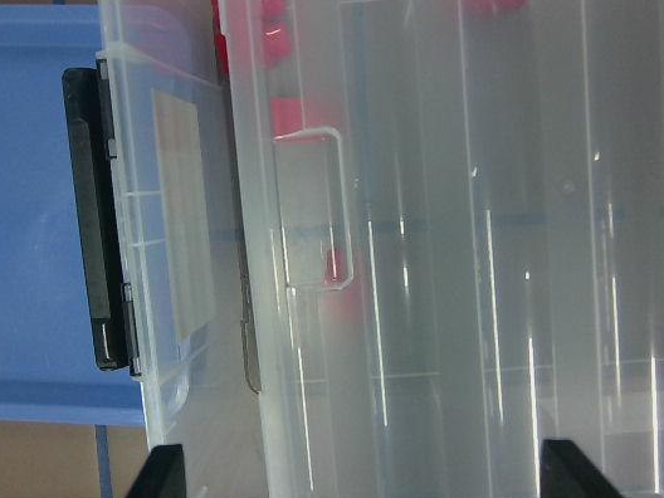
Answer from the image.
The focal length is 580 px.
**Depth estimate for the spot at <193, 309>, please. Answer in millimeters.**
about 369 millimeters

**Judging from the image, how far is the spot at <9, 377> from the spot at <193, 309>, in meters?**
about 0.239 meters

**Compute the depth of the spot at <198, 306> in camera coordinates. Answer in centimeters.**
about 37.9 centimeters

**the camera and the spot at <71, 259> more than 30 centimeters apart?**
yes

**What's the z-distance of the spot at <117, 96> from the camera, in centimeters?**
about 30.4 centimeters

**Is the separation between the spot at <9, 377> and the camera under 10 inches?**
no

